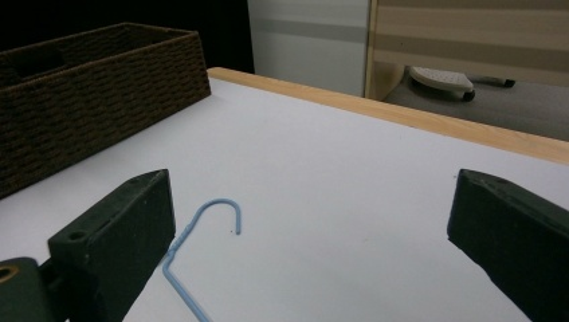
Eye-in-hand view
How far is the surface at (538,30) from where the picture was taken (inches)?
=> About 40.8 in
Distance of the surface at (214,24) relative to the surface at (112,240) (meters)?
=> About 1.569 m
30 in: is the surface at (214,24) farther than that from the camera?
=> Yes
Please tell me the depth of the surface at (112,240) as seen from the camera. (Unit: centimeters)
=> About 6.4 cm
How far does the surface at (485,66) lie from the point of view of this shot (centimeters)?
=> About 118.6 cm
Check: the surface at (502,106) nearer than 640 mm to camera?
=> No
